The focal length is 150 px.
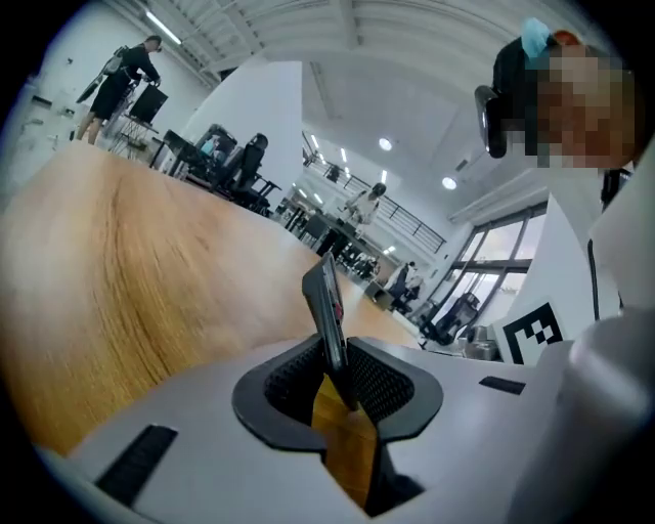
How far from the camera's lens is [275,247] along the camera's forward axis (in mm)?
491

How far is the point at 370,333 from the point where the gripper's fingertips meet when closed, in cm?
30.7

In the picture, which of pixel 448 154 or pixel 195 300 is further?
pixel 448 154

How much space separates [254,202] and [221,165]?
2.805 ft

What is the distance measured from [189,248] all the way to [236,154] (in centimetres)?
368.4

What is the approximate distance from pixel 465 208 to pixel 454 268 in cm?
235.2

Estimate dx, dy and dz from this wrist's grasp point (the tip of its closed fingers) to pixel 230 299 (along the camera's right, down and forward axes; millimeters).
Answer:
(-128, -7, 55)

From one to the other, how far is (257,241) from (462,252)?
6805 millimetres

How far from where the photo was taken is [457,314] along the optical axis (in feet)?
5.833

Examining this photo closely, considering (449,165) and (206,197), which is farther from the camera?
(449,165)

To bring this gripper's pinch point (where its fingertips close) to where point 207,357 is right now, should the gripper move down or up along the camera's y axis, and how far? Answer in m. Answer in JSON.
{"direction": "down", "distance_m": 0.022}

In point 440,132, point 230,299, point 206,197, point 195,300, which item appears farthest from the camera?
point 440,132

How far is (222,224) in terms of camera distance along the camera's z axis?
333 millimetres

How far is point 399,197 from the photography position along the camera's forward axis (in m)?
6.162

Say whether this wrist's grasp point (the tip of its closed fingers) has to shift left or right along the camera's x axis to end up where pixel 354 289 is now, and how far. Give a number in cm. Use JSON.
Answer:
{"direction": "right", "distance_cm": 11.0}

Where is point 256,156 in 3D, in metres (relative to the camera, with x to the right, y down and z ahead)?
(-0.914, -1.287, 1.587)

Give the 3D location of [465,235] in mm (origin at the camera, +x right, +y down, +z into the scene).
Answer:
(5129, -944, 4802)

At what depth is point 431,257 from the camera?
5.773 metres

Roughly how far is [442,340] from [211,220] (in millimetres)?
2720

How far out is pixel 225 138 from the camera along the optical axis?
192.1 cm

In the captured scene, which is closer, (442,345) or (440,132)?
(442,345)

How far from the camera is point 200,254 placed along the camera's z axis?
186 mm

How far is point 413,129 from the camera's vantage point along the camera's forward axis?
3.905 metres

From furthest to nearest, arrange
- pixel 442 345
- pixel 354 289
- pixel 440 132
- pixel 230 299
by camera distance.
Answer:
pixel 440 132, pixel 442 345, pixel 354 289, pixel 230 299

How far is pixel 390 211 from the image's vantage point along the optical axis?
242.64 inches

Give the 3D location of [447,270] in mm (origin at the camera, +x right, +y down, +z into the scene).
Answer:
(4257, 371, 4868)

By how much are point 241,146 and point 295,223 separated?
2.108 m
